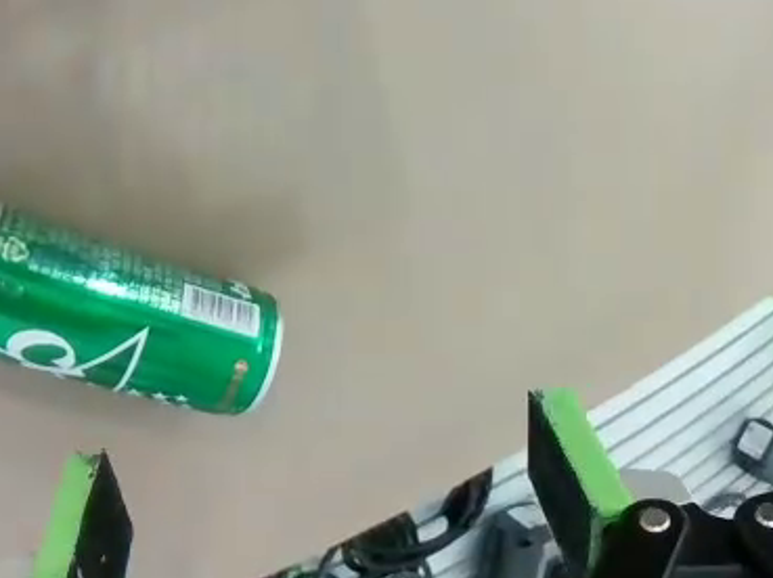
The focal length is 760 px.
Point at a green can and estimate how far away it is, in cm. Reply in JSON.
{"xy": [3, 285], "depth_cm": 23.4}
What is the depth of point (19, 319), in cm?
23.7
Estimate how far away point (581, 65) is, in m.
0.349
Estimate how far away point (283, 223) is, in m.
0.316
